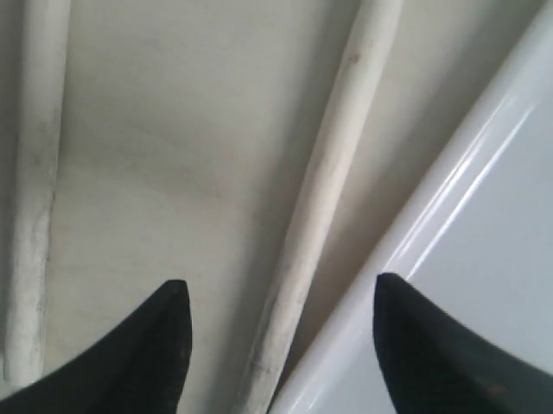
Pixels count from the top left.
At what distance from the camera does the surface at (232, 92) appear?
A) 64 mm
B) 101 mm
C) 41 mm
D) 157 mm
D)
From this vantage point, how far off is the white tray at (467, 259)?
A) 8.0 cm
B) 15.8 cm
B)
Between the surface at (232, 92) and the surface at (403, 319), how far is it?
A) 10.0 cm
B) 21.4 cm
A)
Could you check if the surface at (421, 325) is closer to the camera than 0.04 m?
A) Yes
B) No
B)
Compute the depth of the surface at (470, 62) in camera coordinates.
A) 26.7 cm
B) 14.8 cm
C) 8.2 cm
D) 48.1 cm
B)
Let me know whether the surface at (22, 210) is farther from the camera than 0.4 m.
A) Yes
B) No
B)
